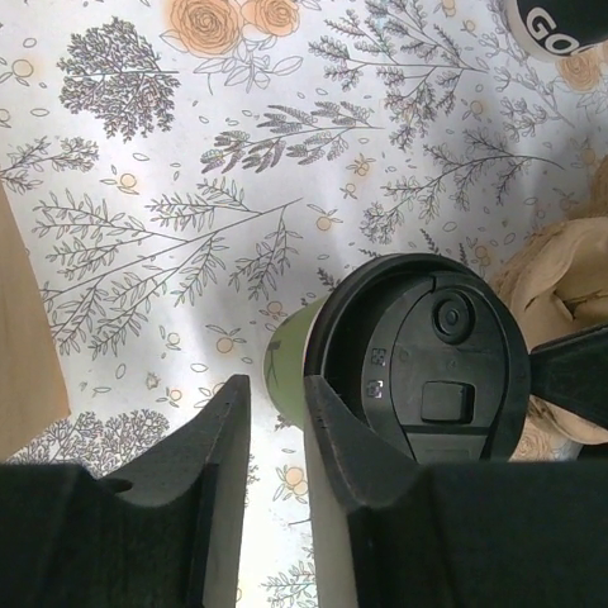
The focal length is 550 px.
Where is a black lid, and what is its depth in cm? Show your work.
Position in the image: (416, 348)
Endpoints: (341, 284), (520, 431)
Apparent span = √((520 - 341)² + (431 - 284)²) = 232 px
Physical span ≈ 8.2 cm
Distance from the camera = focal length · physical span / apparent span = 550 · 8.2 / 232 = 19.4 cm
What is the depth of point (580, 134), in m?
0.373
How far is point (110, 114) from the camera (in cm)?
27.5
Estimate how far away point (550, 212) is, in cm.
36.0
